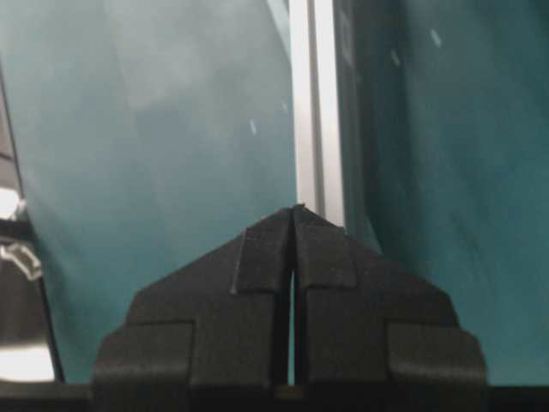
Checking: how far is point (411,136) from my camera right now? -> Close to 15.1 inches.
What is the depth value of point (322,60)? -> It's about 15.4 inches away.
Is point (439,77) more than 40 inches from where the picture was taken? Return a boolean. -> false
Estimate the distance between the camera and point (99,289). -> It's 17.6 inches away.
How far away from the viewer does point (238,41) sit? -> Depth: 17.3 inches.
Could you check if point (143,128) is closer to the camera than 9 inches? Return a boolean. -> false
Say the depth of point (478,275). -> I'd say 13.9 inches.
If you stretched a string from point (322,60) straight to point (411,136), how long would it be? -> roughly 3.2 inches
